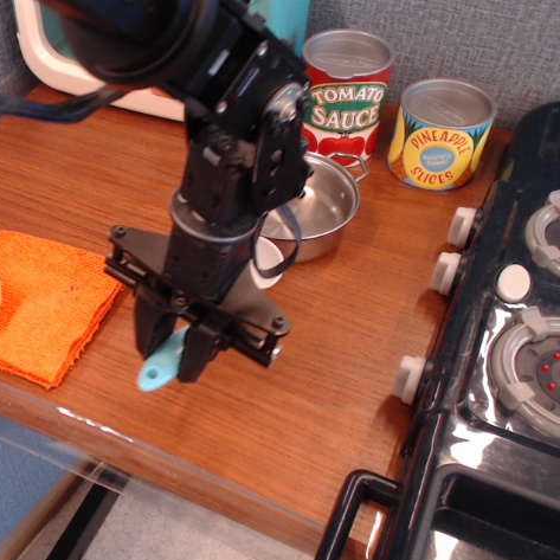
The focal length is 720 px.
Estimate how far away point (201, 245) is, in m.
0.321
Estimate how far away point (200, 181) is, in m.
0.302
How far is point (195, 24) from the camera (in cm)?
19.1
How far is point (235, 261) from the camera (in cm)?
34.2
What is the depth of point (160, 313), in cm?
37.3
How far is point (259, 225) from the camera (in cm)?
34.9
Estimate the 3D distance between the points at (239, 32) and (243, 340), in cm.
16.6
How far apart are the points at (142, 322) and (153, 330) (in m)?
0.008
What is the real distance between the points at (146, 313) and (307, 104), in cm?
14.4
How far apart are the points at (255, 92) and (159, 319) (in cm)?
16.0
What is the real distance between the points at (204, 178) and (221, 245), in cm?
3.0
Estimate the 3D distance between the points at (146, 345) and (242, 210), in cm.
11.1
